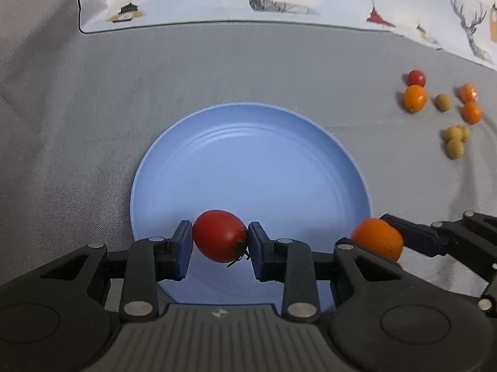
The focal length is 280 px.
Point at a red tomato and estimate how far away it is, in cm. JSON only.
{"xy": [218, 235], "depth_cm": 13.6}
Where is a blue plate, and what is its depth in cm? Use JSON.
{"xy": [251, 157], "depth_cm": 24.7}
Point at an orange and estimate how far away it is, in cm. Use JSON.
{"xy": [376, 237], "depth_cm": 14.9}
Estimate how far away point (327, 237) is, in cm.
21.2
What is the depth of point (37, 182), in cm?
22.0
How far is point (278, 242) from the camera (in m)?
0.11
